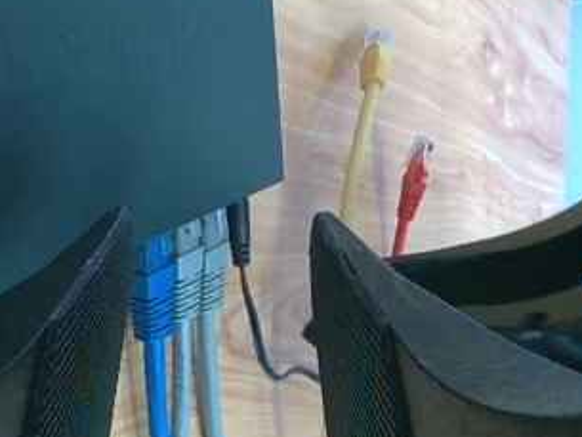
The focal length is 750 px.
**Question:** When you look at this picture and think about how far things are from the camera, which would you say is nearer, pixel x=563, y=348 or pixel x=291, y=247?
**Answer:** pixel x=563, y=348

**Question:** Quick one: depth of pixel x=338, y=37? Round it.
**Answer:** about 34 centimeters

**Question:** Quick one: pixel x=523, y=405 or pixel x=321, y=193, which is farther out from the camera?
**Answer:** pixel x=321, y=193

